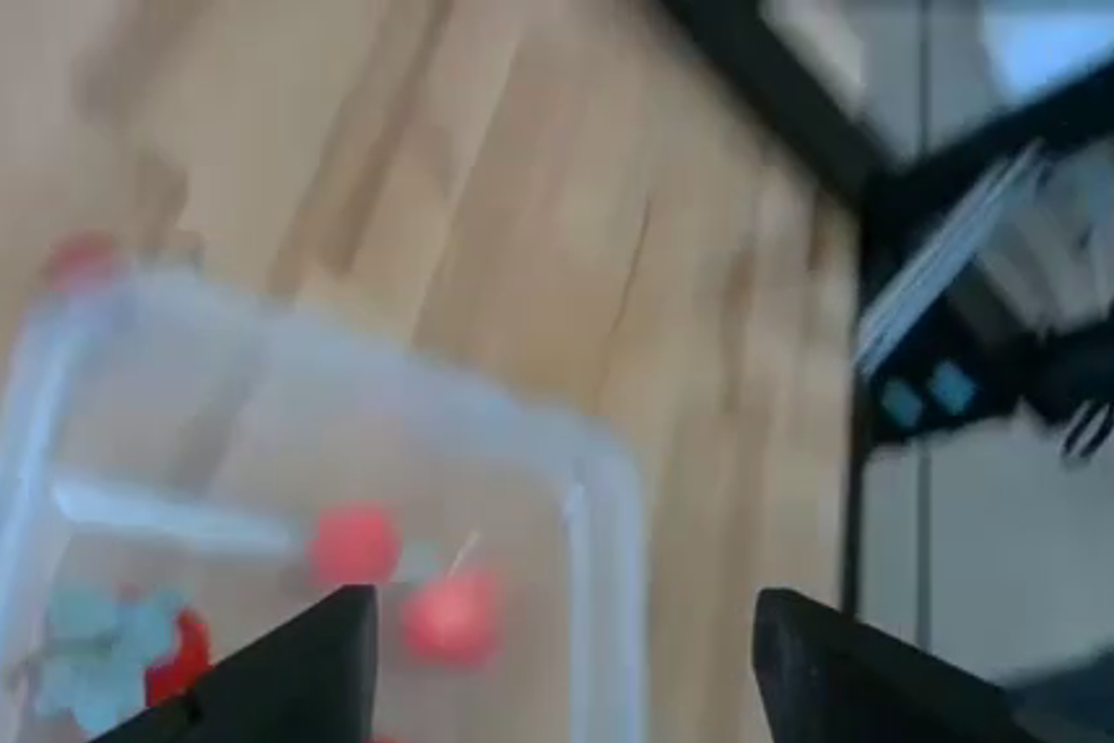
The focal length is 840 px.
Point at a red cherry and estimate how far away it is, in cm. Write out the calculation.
Pixel: (357, 536)
Endpoints: (309, 547), (397, 541)
Size in the image = sqrt((397 - 309)^2 + (547 - 541)^2) = 88 px
Real size: about 2.7 cm
Depth = focal length * real size / size in the image = 840 * 2.7 / 88 = 25.8 cm
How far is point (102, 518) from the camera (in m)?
0.22
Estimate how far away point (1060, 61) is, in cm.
46.4
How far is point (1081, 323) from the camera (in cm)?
64.8
